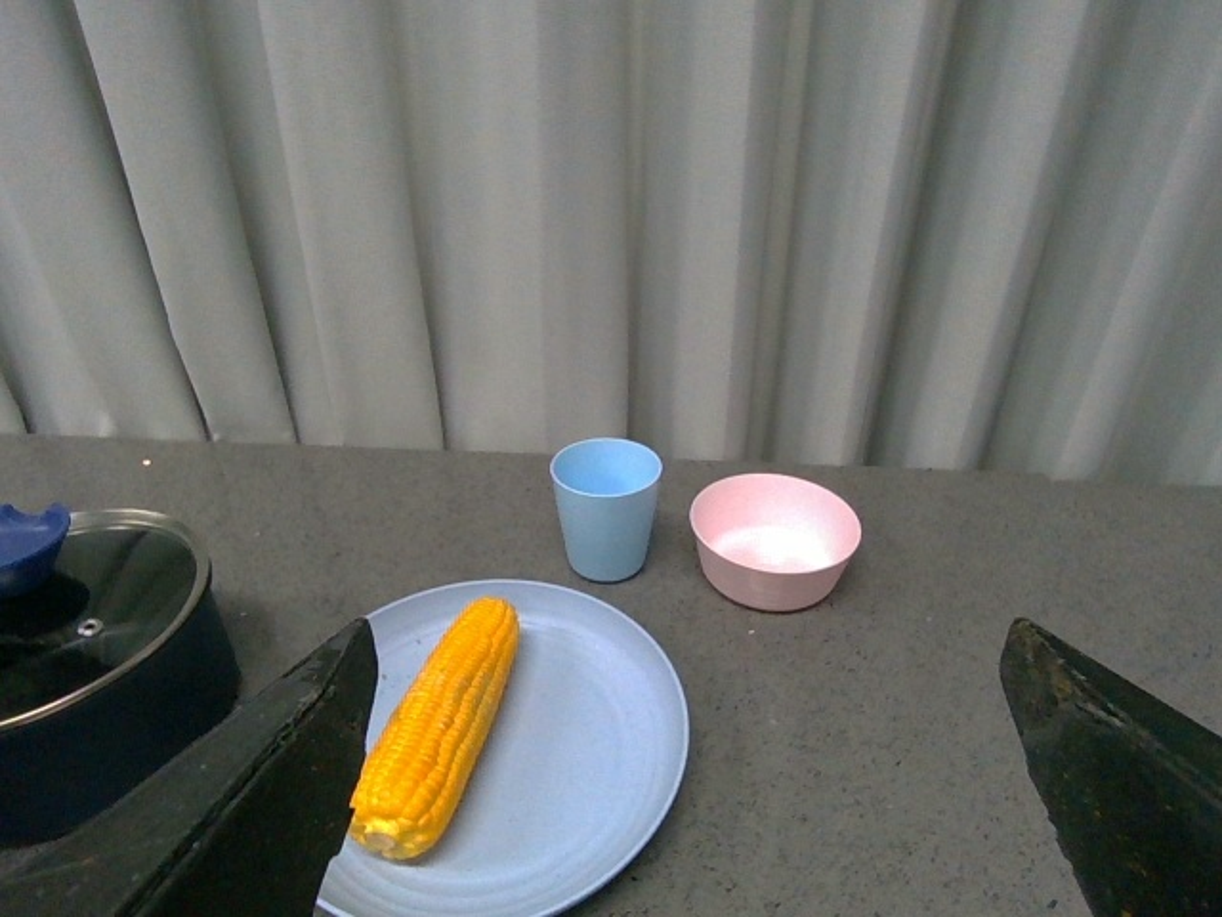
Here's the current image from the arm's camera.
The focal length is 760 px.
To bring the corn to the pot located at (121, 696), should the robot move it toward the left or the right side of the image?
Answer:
Left
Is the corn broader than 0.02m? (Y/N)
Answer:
Y
